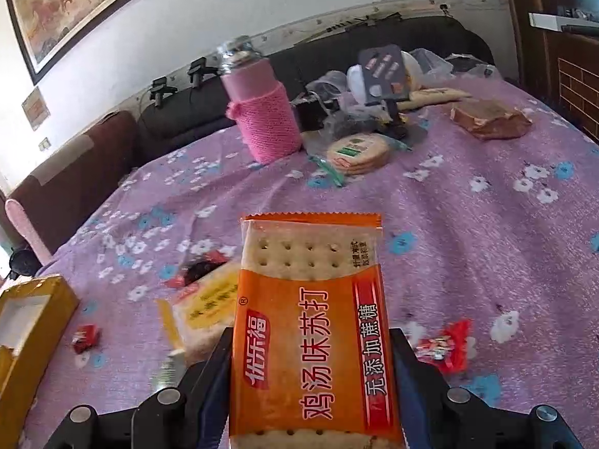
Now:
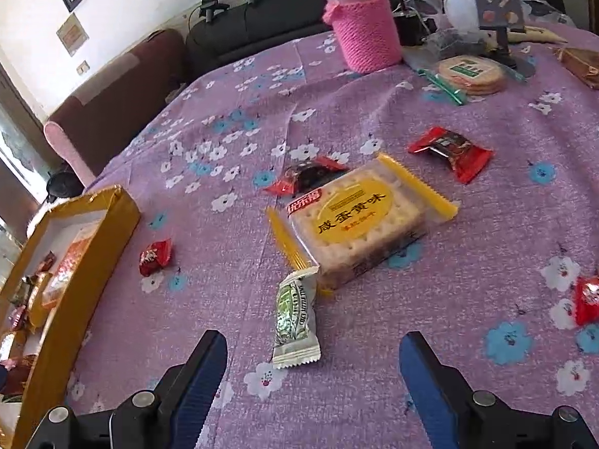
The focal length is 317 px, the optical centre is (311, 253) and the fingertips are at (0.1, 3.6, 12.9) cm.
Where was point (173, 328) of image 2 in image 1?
[93, 396]
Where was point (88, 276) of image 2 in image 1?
[34, 351]
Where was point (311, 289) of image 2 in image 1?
[182, 365]
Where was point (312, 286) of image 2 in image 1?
[183, 362]
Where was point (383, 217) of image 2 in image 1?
[236, 305]
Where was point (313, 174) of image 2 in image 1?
[201, 268]
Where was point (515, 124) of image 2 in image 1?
[386, 197]
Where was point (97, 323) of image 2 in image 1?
[42, 391]
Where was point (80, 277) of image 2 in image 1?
[28, 352]
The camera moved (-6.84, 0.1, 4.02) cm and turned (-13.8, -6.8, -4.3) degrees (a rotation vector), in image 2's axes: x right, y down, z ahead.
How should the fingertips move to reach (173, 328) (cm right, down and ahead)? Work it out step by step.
Match in image 1: (93, 396)
Lens distortion: too large to triangulate
Estimated depth ≈ 21.0 cm
Right of the camera ≈ -10.0 cm
Down from the camera ≈ 5.5 cm
Offset = (right, down, depth) - fingertips = (-10.0, 5.5, 21.0) - (0.1, 3.6, 12.9) = (-10.1, 1.9, 8.1) cm
Between the fingers? no
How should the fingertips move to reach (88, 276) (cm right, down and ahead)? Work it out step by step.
Match in image 1: (34, 351)
Lens distortion: too large to triangulate
Estimated depth ≈ 24.8 cm
Right of the camera ≈ -21.4 cm
Down from the camera ≈ 2.2 cm
Offset = (right, down, depth) - fingertips = (-21.4, 2.2, 24.8) - (0.1, 3.6, 12.9) = (-21.5, -1.4, 11.9) cm
Between the fingers? no
